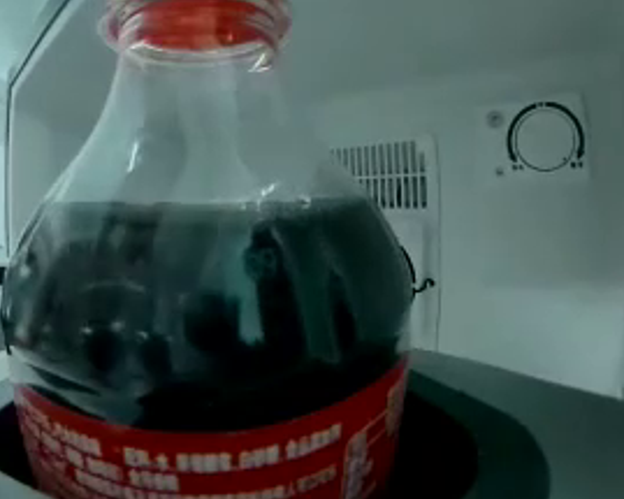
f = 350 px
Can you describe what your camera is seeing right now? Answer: A bottle of dark liquid with a red label stands close to the camera, in front of a pale panel with a slotted vent and a round dial.
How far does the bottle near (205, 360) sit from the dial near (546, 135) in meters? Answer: 0.238 metres
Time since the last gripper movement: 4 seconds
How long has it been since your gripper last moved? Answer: 4 seconds
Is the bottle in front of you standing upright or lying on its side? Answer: The bottle is standing upright.
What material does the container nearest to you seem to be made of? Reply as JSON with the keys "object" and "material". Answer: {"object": "bottle", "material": "clear plastic"}
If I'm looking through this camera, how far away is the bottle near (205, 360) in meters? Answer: 0.055 metres
